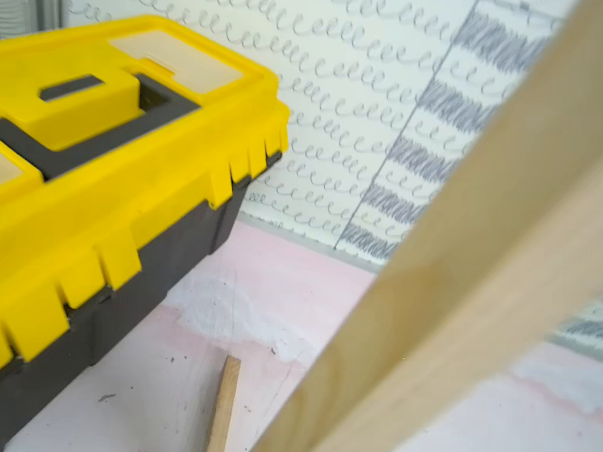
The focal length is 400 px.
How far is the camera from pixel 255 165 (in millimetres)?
321

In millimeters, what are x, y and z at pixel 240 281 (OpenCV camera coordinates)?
(-67, 54, 409)

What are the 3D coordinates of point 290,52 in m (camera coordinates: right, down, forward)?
(-0.017, -0.161, 0.418)

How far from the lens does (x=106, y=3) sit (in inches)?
15.60

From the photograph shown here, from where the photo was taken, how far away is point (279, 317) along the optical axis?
39.6cm

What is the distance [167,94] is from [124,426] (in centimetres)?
22.4

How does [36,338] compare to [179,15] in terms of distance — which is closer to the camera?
[36,338]

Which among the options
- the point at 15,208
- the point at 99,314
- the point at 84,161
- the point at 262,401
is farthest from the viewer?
the point at 262,401

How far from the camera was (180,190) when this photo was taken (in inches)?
9.01

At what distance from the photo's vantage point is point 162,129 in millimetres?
226

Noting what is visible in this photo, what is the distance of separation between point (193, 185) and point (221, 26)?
0.23 m

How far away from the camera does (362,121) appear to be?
450mm

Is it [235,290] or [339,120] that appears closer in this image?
[235,290]

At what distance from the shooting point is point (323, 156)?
47.4cm

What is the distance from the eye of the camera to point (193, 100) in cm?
27.0

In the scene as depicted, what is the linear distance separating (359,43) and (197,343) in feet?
0.99

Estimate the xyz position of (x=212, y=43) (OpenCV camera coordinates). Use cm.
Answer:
(-8.1, -14.9, 34.8)

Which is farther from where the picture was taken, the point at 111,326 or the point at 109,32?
the point at 109,32

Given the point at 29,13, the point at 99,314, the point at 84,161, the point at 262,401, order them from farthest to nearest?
the point at 29,13 > the point at 262,401 > the point at 99,314 > the point at 84,161

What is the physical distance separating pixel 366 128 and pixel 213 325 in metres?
0.25

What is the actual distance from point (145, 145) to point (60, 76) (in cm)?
8.8

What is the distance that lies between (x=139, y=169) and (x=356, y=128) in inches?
11.57

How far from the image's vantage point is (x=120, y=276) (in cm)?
19.7
